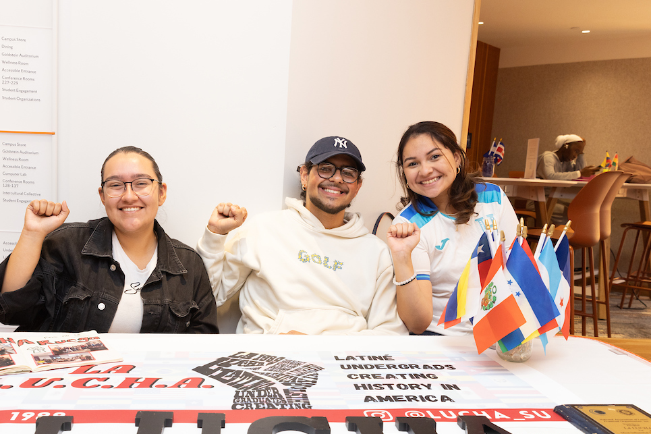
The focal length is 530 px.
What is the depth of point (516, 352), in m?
1.375
